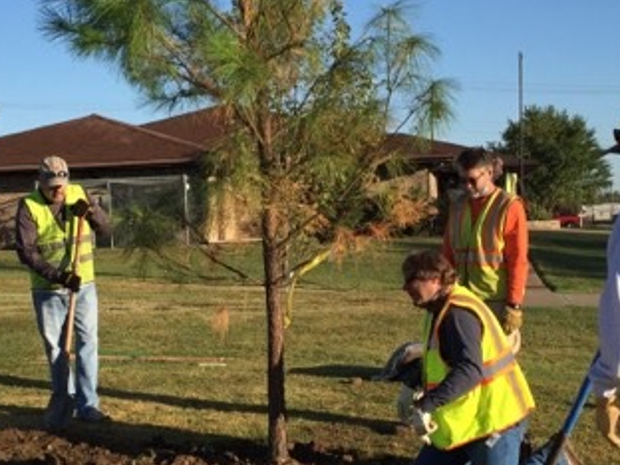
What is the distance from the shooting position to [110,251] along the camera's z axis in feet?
17.0

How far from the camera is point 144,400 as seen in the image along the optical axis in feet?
25.4

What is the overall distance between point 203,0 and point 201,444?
2.82m

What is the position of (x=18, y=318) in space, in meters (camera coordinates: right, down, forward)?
(-4.25, 1.26, 13.70)

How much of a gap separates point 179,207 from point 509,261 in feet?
6.50

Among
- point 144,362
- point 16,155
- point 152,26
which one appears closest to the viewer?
point 152,26

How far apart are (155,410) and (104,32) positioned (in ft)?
11.3

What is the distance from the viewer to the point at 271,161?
204 inches

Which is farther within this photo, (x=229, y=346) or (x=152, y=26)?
(x=229, y=346)

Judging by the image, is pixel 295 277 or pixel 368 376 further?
pixel 368 376

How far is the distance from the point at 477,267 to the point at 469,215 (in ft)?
1.03

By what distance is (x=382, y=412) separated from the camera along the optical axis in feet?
23.9

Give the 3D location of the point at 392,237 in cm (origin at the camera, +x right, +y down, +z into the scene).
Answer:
(45, 3, 533)

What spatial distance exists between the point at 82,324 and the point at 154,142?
25.4 m

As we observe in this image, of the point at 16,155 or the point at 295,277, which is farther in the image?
the point at 16,155

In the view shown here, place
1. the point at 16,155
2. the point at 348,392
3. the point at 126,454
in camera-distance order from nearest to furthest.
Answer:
the point at 126,454
the point at 348,392
the point at 16,155

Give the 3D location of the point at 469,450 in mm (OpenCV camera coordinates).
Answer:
(832, 1138, 5029)

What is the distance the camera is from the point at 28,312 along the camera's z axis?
1439cm

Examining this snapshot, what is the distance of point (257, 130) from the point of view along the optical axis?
203 inches

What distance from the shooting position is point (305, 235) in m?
5.35

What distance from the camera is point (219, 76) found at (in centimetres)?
466

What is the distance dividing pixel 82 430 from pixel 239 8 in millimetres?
3128

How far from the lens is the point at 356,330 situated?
1260 cm
